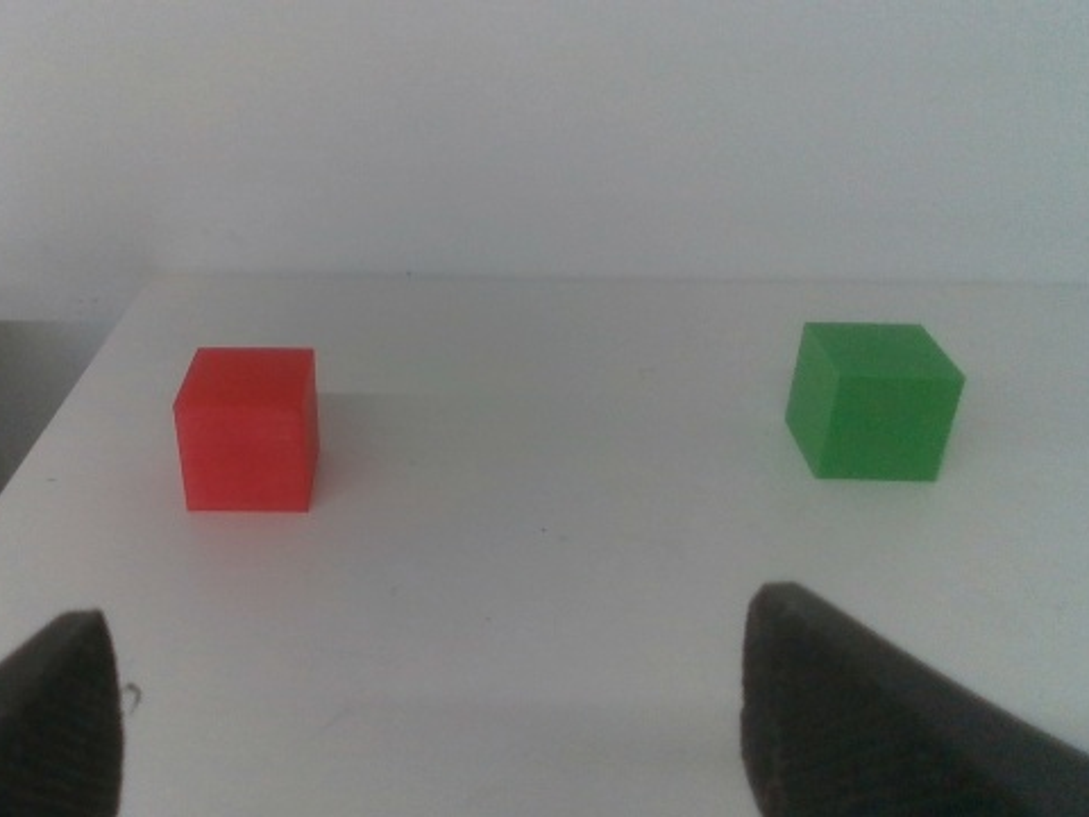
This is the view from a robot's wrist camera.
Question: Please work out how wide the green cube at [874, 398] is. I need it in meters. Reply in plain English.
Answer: The width of the green cube at [874, 398] is 0.070 m.

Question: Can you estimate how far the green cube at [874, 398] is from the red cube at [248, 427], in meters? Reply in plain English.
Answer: Measured point to point, the red cube at [248, 427] and the green cube at [874, 398] are 0.253 m apart.

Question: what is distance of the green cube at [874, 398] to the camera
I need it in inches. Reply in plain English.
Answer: From the lens, the green cube at [874, 398] is about 16.5 in away.

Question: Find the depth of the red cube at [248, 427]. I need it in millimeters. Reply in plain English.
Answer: The depth of the red cube at [248, 427] is 402 mm.

